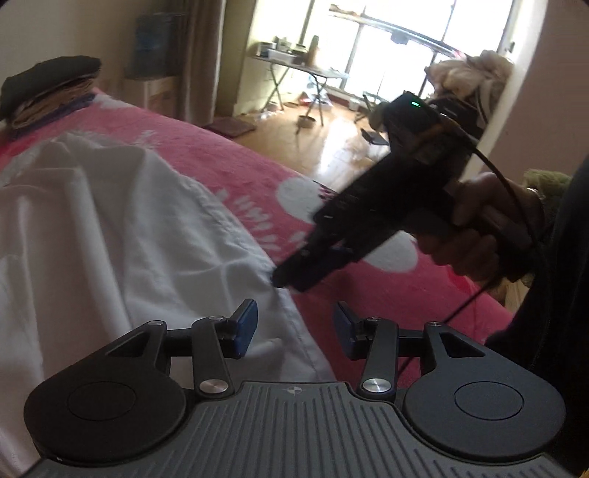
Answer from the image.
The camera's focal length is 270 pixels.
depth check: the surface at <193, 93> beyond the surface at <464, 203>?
yes
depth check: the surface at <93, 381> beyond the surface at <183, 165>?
no
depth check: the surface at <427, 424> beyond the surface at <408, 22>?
no
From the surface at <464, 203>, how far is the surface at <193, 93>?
Just about 162.3 centimeters.
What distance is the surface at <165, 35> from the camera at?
Roughly 102.6 centimeters.
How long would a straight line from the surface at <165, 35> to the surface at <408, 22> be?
My estimate is 201.3 centimeters.
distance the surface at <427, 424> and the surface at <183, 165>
It comes to 36.6 centimeters.
